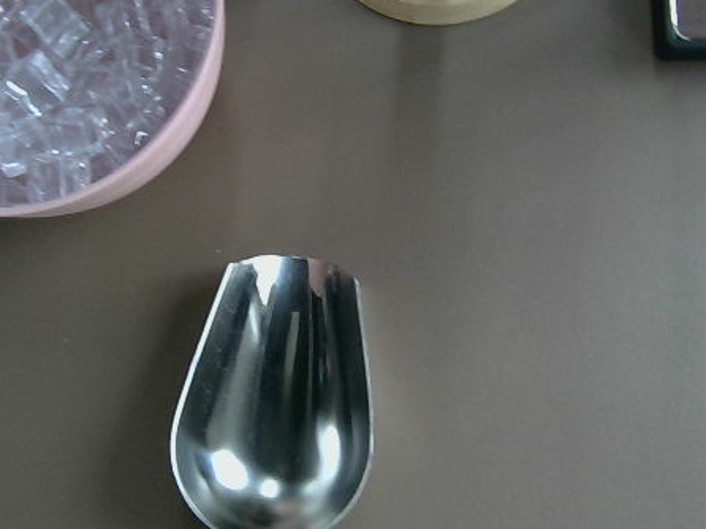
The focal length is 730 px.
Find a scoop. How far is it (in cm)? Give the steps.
Location: (271, 433)
Edges: (171, 455), (371, 455)
Size in the image = 371 - 171 = 200 px
Physical size: about 10.1 cm
Distance = focal length * physical size / size in the image = 730 * 10.1 / 200 = 36.9 cm
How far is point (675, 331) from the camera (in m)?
0.41
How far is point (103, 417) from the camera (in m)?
0.44
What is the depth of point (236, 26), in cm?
47.4
